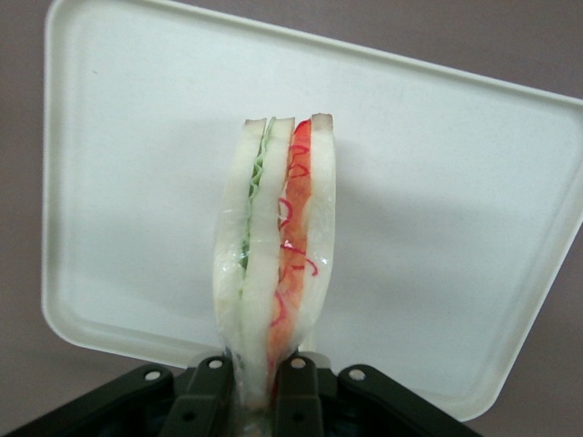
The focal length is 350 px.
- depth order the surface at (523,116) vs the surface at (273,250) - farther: surface at (523,116)
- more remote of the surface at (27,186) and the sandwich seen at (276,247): surface at (27,186)
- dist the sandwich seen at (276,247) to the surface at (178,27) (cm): 18.4
